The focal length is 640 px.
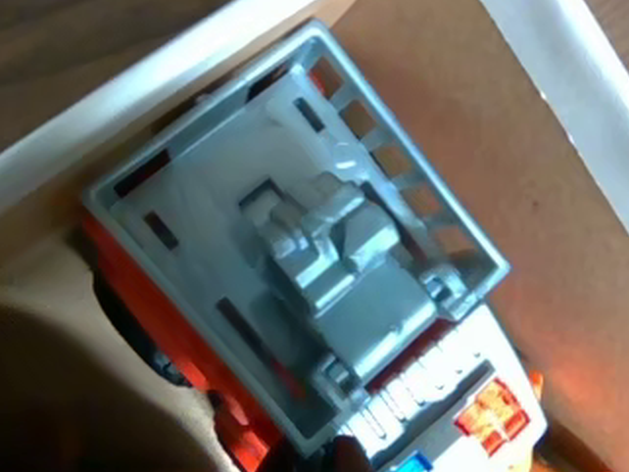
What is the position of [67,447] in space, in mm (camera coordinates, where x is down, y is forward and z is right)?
(49, 146, -57)

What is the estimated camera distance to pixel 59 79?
5.92 inches

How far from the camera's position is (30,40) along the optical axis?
0.15 metres

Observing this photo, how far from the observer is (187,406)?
15.4 centimetres

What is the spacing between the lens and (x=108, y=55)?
15.3 cm

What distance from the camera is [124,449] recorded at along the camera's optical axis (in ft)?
0.49

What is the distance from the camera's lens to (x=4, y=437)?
143 mm

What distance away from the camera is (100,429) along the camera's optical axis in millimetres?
148

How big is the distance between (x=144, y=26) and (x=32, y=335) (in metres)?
0.08

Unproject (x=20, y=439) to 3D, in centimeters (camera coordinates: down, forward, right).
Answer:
(4.7, 14.3, -6.7)

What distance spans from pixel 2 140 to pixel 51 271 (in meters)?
0.03

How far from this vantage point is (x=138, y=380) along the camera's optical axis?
150 millimetres

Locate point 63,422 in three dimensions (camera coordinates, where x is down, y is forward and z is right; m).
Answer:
(0.043, 0.146, -0.058)

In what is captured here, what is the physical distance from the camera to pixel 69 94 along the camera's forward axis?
15.1 centimetres

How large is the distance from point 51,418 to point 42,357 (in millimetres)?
14

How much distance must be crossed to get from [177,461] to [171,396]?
0.02 m
